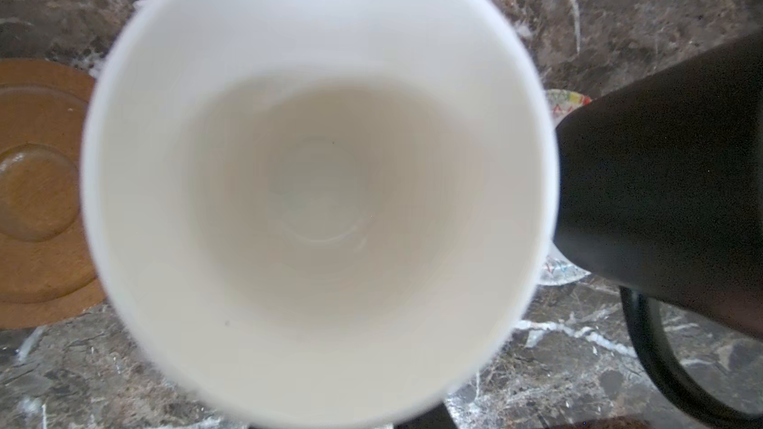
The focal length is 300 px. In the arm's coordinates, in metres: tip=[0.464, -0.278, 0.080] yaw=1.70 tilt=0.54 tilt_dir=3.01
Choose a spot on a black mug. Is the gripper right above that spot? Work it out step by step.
Black mug: at (673, 150)
Where the gripper would land: (328, 298)
Offset right in the picture: about 0.083 m
Offset up in the picture: about 0.059 m
Picture right, in the arm's axes = (cos(yaw), sin(yaw)) = (cos(1.70), sin(1.70)) = (-0.129, 0.992)
Picture up, in the arm's axes = (-sin(yaw), cos(yaw)) = (-0.992, -0.129)
Move = offset right * picture right + offset up * picture up = 0.083 * (-0.129, 0.992) + 0.059 * (-0.992, -0.129) = (-0.069, 0.075) m
Target = tip + move = (0.464, -0.278) + (-0.069, 0.075) = (0.395, -0.203) m
Length of the move = sqrt((-0.069)^2 + 0.075^2) = 0.102 m
Lined up (within 0.02 m)? 0.102 >= 0.02, so no
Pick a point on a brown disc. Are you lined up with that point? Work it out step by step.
Brown disc: at (7, 264)
Where the gripper would land: (328, 298)
Offset right in the picture: about -0.141 m
Offset up in the picture: about 0.022 m
Picture right, in the arm's axes = (cos(yaw), sin(yaw)) = (cos(1.70), sin(1.70)) = (-0.129, 0.992)
Picture up, in the arm's axes = (-sin(yaw), cos(yaw)) = (-0.992, -0.129)
Move = offset right * picture right + offset up * picture up = -0.141 * (-0.129, 0.992) + 0.022 * (-0.992, -0.129) = (-0.004, -0.143) m
Target = tip + move = (0.464, -0.278) + (-0.004, -0.143) = (0.460, -0.421) m
Length of the move = sqrt((-0.004)^2 + (-0.143)^2) = 0.143 m
Lined up (within 0.02 m)? 0.143 >= 0.02, so no
